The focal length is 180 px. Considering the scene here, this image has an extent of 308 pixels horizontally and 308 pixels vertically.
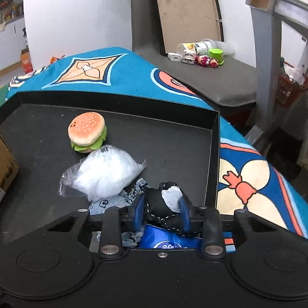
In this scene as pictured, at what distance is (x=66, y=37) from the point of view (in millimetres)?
1052

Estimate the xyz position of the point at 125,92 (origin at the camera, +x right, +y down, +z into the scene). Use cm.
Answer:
(-5.6, -11.8, 32.2)

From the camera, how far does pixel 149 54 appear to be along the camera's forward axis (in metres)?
0.579

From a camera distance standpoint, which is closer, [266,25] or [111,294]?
[111,294]

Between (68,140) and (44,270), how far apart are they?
0.718ft

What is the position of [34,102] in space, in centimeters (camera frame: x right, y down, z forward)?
(-25.2, -10.9, 29.7)

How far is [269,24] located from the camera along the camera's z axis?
6.54 inches

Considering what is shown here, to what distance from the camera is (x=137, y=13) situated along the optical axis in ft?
1.623

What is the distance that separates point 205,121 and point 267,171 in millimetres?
111

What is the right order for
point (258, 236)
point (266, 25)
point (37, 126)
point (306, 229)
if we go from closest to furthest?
1. point (258, 236)
2. point (306, 229)
3. point (266, 25)
4. point (37, 126)

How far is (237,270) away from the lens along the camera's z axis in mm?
42

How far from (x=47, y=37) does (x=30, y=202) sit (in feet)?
4.693

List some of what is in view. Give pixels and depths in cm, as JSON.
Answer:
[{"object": "blue patterned blanket", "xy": [91, 68], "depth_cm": 40.3}, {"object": "tray", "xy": [169, 147], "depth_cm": 22.1}, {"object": "blue packet", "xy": [166, 242], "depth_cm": 12.3}, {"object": "burger plush", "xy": [88, 135], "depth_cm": 19.7}]

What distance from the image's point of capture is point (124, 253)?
0.183 ft

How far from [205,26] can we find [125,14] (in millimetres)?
974

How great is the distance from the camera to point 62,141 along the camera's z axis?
23.2cm

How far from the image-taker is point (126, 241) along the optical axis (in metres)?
0.133

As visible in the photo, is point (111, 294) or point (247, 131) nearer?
point (111, 294)
